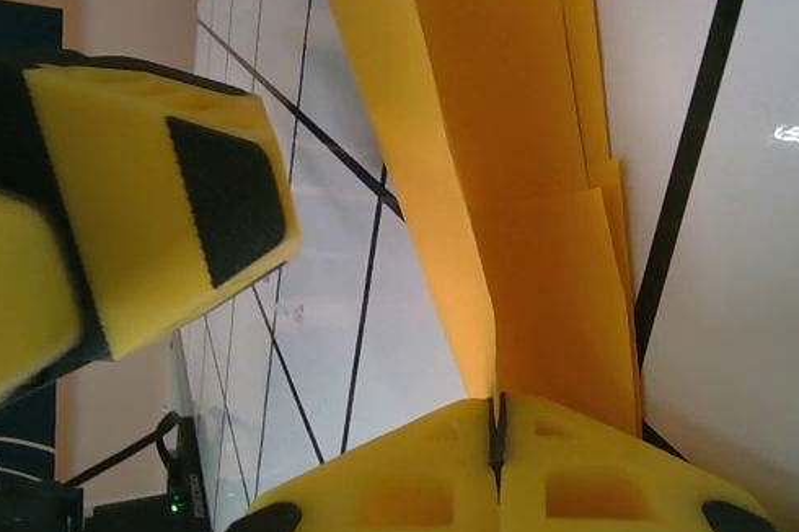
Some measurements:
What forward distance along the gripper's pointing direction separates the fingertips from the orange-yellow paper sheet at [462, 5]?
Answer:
approx. 0.046 m
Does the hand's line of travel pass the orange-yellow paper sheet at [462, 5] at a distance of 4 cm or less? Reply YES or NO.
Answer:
NO
